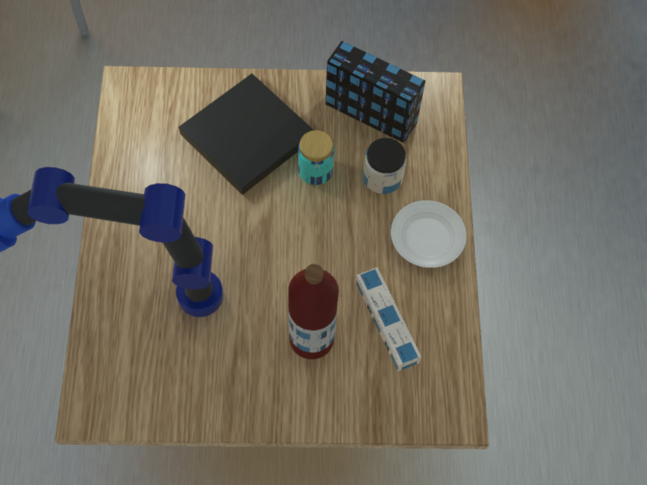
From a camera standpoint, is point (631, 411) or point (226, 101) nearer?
point (226, 101)

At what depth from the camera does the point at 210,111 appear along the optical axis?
2.055 metres

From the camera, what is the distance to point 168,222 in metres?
1.540

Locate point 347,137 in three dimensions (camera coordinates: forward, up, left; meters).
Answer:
(2.070, 0.229, -0.052)

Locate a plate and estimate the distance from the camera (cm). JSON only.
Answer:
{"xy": [429, 234], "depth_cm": 196.5}

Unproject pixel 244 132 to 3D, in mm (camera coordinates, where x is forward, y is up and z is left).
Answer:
(2033, 236, 168)

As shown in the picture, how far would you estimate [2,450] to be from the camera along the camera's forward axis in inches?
94.29

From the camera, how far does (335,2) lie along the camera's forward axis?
10.027 feet

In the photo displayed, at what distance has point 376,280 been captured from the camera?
187.9cm

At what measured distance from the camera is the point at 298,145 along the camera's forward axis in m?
2.028

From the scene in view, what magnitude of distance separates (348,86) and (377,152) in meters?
0.165

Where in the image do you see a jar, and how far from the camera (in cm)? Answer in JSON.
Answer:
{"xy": [384, 166], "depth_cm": 192.6}

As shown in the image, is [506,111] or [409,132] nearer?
[409,132]

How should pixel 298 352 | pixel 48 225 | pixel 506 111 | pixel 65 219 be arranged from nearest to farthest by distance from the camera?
pixel 65 219 < pixel 298 352 < pixel 48 225 < pixel 506 111

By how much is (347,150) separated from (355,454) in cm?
81.8

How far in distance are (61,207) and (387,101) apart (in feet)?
2.357

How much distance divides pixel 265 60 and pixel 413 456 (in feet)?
4.247

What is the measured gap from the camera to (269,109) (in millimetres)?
2061

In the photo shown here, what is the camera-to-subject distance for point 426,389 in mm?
1822
